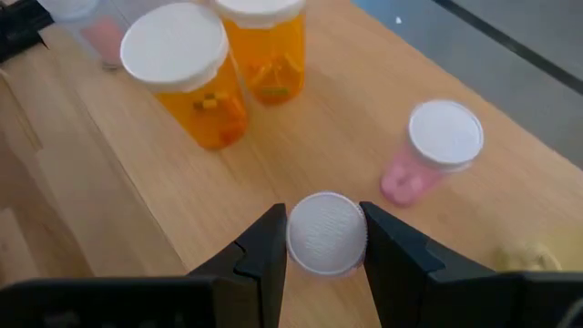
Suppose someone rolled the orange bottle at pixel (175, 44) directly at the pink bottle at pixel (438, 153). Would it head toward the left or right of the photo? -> right
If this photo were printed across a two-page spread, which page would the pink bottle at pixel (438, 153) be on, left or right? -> right
